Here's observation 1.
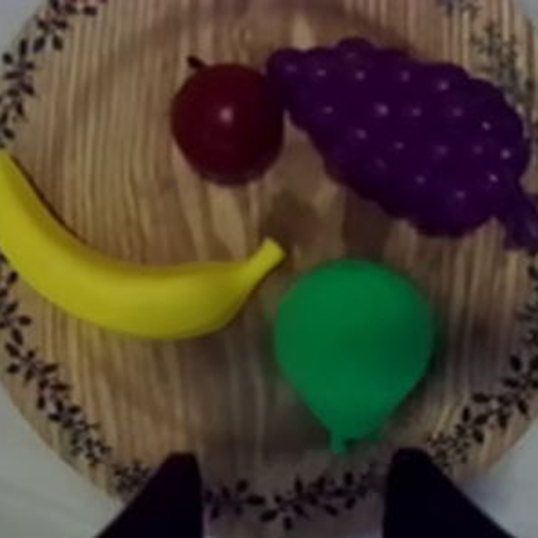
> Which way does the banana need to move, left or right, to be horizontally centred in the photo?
right
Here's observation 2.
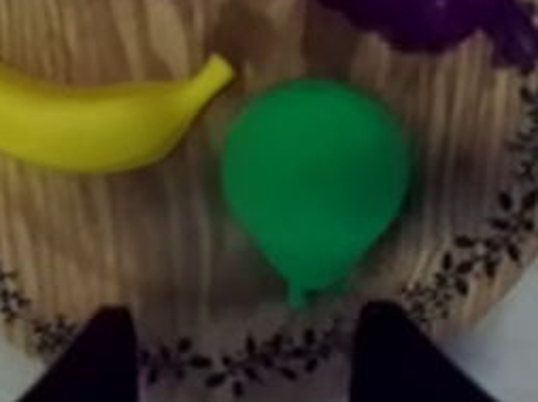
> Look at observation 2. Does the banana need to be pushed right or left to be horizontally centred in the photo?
right
